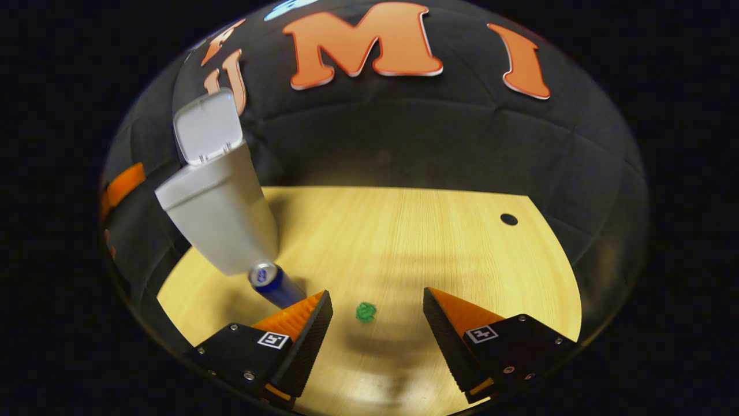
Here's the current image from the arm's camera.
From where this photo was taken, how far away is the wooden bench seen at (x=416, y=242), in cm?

38.2

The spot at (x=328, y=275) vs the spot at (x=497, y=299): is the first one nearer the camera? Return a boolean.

false

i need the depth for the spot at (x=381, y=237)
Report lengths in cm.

40.6

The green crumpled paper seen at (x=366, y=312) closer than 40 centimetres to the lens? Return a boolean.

true

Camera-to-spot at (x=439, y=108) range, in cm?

39.0

